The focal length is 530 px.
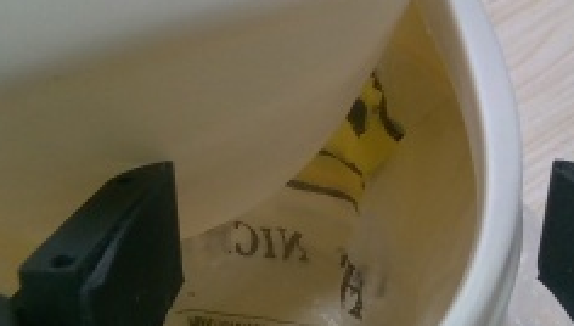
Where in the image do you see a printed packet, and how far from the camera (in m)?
(305,307), 0.227 m

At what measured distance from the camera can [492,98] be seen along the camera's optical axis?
9.3 cm

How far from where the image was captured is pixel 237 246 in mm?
246

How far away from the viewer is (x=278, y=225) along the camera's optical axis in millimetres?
249

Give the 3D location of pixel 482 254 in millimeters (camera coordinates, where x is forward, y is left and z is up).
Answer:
(82, -31, -14)

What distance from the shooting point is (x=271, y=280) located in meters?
0.237

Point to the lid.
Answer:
(98, 27)

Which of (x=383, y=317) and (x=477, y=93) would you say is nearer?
(x=477, y=93)

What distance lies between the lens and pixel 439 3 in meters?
0.100

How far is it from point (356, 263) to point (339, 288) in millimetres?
13

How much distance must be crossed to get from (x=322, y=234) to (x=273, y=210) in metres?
0.026

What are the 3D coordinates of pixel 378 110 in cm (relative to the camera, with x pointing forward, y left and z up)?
(15.3, -2.7, 1.5)

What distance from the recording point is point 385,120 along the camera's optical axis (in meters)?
0.152

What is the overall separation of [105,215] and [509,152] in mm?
67

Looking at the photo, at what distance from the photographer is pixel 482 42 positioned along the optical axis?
0.315 ft

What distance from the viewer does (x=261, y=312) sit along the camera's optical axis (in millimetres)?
228

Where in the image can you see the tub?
(475,234)

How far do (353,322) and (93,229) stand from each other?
17.0 cm
